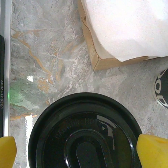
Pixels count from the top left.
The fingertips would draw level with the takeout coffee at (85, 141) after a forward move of 13 mm.
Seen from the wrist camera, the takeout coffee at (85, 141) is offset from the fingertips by 7 mm right.
